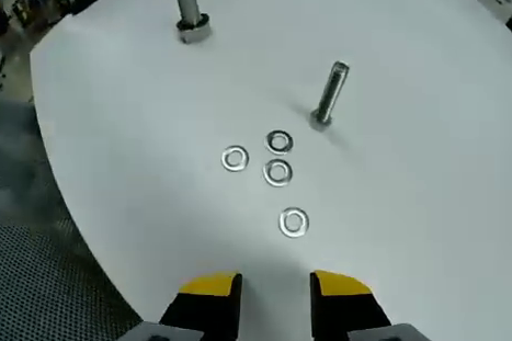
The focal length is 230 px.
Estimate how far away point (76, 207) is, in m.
0.146
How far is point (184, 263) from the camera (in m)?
0.136
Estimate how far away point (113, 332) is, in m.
0.118
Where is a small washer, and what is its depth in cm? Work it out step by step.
Pixel: (294, 222)
Endpoints: (293, 207), (293, 237)
Apparent size = 237 - 207 = 30 px
Actual size: about 1.9 cm
Depth = focal length * actual size / apparent size = 230 * 1.9 / 30 = 14.6 cm
